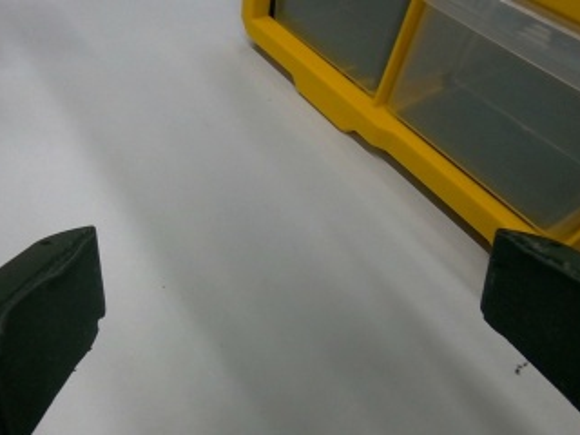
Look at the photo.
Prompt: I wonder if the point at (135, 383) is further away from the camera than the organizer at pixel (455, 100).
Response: No.

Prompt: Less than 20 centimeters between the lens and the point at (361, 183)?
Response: No.

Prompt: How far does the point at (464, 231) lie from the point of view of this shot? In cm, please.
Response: About 22.5 centimeters from the camera.

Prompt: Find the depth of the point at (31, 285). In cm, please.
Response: Roughly 6.0 centimeters from the viewpoint.

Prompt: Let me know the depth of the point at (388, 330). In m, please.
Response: It's 0.183 meters away.

